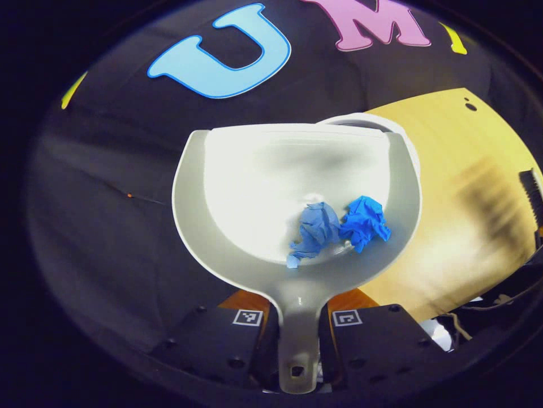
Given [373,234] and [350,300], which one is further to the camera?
[373,234]

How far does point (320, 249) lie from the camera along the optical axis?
13.9 centimetres

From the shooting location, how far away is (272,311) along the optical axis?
0.287ft

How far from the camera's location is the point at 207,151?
0.161m

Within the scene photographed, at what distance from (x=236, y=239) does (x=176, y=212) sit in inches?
2.27

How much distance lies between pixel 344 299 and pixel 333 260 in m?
0.049

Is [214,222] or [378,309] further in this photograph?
[214,222]

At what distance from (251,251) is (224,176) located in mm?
80

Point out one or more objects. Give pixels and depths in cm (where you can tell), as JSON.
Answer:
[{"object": "tabletop", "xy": [462, 186]}, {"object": "pale grey dustpan", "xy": [252, 186], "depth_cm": 15.9}]

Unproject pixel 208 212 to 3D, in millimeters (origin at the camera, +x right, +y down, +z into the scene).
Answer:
(-57, 8, 157)

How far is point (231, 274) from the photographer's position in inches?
4.47

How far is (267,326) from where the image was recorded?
2.75 inches

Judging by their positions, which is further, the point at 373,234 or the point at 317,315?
the point at 373,234

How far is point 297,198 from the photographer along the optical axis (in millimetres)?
155

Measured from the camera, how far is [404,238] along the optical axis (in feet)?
0.342

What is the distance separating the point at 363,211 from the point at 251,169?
106 millimetres

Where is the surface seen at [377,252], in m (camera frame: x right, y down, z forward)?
(0.079, 0.042, 0.115)

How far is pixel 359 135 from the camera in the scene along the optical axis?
0.447 feet
